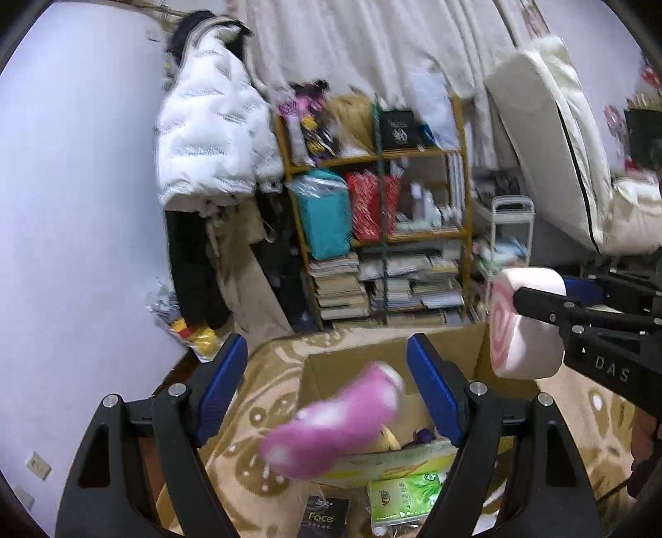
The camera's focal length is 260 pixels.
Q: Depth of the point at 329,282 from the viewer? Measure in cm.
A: Approximately 103.6 cm.
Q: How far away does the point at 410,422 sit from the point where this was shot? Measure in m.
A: Approximately 0.282 m.
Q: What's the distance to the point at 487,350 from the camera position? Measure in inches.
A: Approximately 10.9 in.
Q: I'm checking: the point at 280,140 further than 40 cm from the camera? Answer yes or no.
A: Yes.
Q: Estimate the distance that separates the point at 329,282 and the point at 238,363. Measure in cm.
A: Approximately 94.0 cm.
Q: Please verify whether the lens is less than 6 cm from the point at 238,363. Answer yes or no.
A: No.
